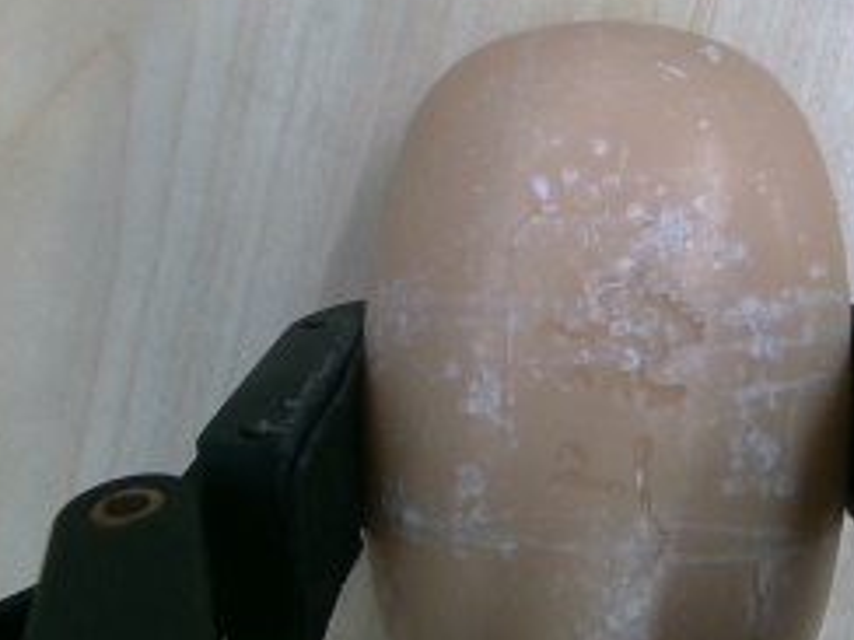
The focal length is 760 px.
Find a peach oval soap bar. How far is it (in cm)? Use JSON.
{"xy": [610, 302], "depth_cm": 7.3}
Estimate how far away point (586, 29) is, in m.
0.085
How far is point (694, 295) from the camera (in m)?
0.074
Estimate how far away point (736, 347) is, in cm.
7.5
